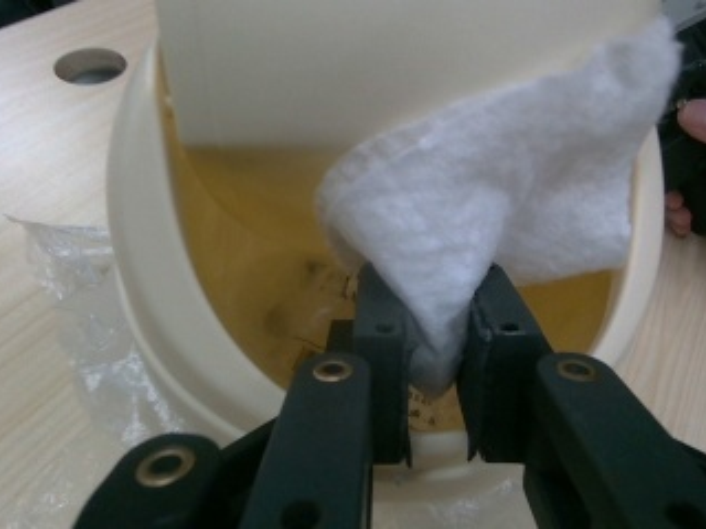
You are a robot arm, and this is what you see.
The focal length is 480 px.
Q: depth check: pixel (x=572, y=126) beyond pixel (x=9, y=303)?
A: no
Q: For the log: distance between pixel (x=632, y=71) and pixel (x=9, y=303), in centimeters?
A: 28.6cm
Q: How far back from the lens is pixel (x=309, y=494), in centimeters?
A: 5.0cm
